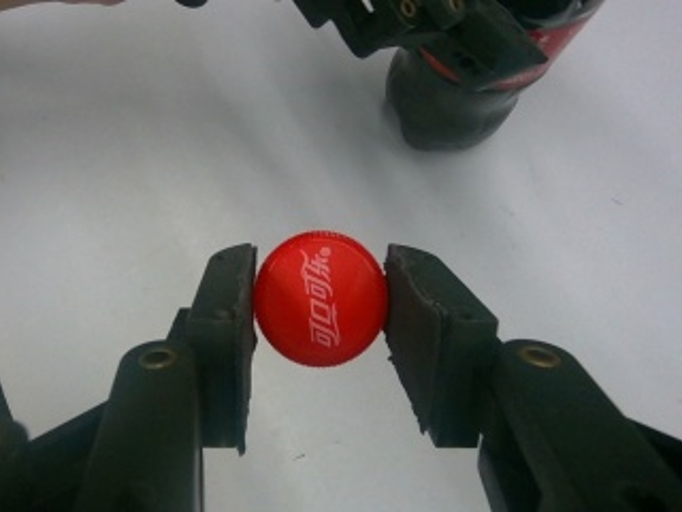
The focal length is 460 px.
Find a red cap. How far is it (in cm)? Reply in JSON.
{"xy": [320, 297], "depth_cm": 9.7}
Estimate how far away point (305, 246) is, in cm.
10.0
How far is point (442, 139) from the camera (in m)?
0.231
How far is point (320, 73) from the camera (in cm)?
26.4
